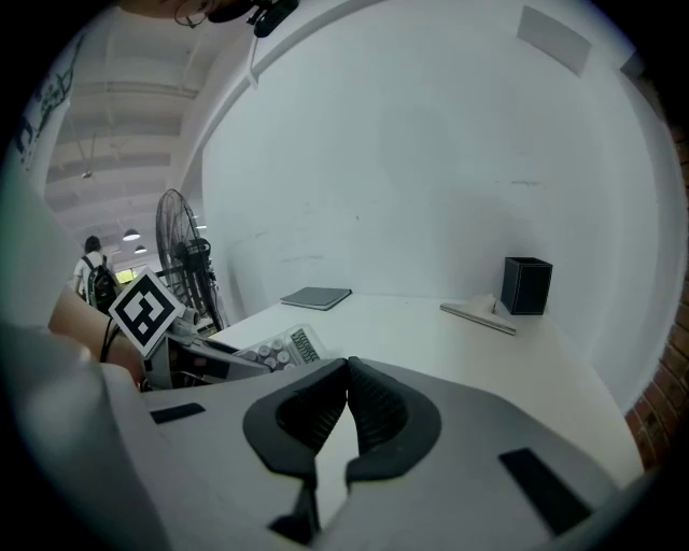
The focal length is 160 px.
What's the distance to the spot at x=256, y=276 from the camera position? (in centimetres) No need to be exact. Tell me briefly.
Approximately 92 centimeters.
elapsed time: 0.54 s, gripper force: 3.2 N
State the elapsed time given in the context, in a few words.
0.54 s
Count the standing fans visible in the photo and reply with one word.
One
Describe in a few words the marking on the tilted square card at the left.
Black-and-white blocky marker pattern
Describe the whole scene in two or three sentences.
A fisheye view looks past a gripper with black fingers toward a white table against a white wall. A dark notebook-like item, a black box-shaped container and a few other small items sit on the table. On the left, a fan and a person wearing a backpack can be seen in a bright room with a high white ceiling.
